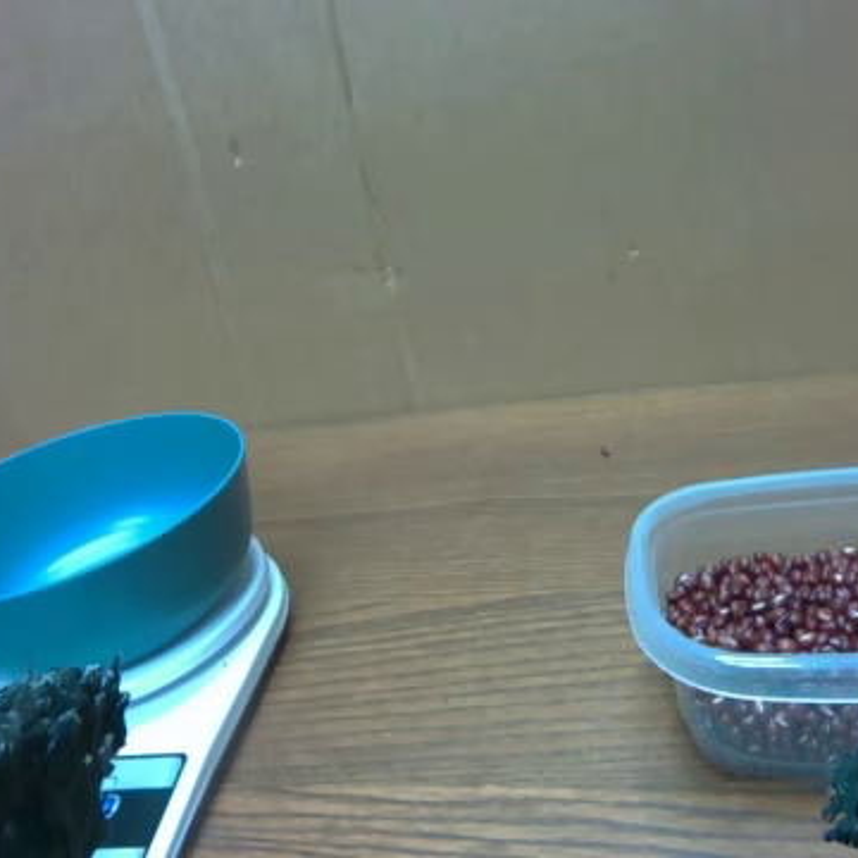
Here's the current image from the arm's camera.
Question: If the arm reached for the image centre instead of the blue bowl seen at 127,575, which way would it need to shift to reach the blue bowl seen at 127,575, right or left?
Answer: left

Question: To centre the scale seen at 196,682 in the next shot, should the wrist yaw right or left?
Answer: left

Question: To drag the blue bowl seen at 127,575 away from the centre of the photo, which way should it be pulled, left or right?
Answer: left

